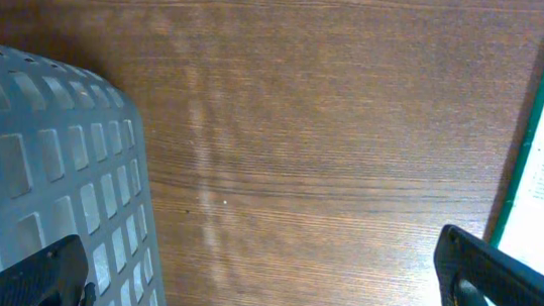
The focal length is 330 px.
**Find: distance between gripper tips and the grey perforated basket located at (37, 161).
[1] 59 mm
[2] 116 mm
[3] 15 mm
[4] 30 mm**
[2]

